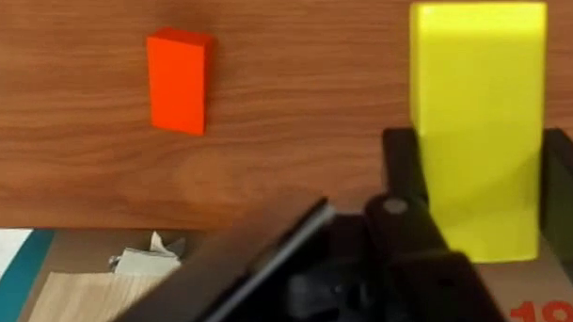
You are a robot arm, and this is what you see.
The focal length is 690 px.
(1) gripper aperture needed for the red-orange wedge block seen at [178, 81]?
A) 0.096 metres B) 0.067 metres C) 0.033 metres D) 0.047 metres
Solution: C)
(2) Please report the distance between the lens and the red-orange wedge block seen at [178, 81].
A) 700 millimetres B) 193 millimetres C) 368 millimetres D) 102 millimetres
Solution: C)
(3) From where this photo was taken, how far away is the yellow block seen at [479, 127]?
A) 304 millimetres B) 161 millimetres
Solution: B)
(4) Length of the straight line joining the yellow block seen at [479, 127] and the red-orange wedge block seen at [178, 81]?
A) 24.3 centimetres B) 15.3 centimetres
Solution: A)
